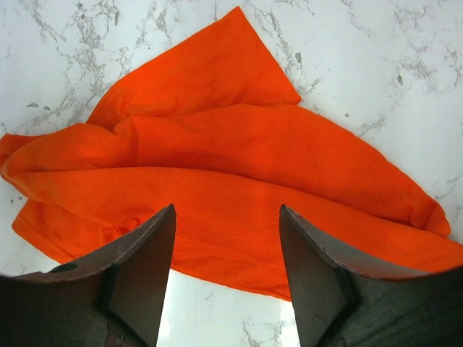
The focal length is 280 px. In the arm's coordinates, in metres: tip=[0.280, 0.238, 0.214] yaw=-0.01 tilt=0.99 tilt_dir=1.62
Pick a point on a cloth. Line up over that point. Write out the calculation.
Cloth: at (203, 131)
Spot straight below the gripper: (241, 211)
Offset right in the picture ≈ -0.044 m
Offset up in the picture ≈ 0.095 m
Picture right, in the arm's axes = (cos(yaw), sin(yaw)) = (cos(-0.01), sin(-0.01)) = (1.000, -0.010)
Picture up, in the arm's axes = (-sin(yaw), cos(yaw)) = (0.010, 1.000)
Move = offset right * picture right + offset up * picture up = -0.044 * (1.000, -0.010) + 0.095 * (0.010, 1.000) = (-0.043, 0.095) m
New position = tip + move = (0.280, 0.238) + (-0.043, 0.095) = (0.237, 0.333) m
Distance to move = sqrt((-0.043)^2 + 0.095^2) = 0.104 m
Lined up before moving (within 0.02 m)? 0.104 >= 0.02, so no
